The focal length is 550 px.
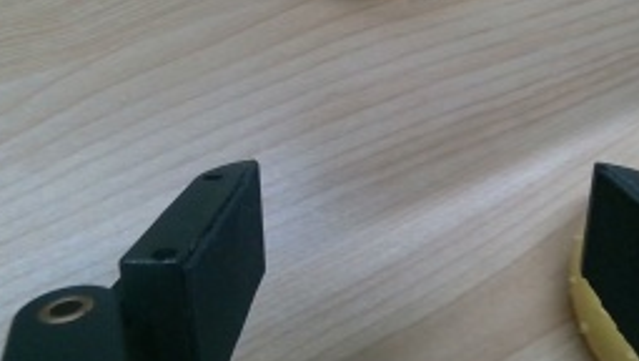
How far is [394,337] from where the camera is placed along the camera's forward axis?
5.64 inches

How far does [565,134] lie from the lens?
172mm

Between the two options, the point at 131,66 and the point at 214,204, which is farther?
the point at 131,66

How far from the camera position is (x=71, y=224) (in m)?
0.155

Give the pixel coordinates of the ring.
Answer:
(612, 349)

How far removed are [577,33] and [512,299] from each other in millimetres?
106

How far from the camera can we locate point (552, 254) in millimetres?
154

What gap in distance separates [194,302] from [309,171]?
0.094 meters

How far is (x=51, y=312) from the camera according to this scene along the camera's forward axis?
72 millimetres

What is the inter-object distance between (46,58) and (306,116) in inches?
3.30

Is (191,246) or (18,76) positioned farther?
(18,76)

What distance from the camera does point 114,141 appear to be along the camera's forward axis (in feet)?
0.547

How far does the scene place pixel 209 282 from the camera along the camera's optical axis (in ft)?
0.255

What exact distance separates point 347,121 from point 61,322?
0.116 m

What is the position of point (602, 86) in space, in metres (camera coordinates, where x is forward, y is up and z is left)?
(0.181, 0.033, -0.099)

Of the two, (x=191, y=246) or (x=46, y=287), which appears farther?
(x=46, y=287)

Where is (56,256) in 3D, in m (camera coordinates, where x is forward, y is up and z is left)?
(0.151, -0.020, 0.069)

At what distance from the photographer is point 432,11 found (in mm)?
193
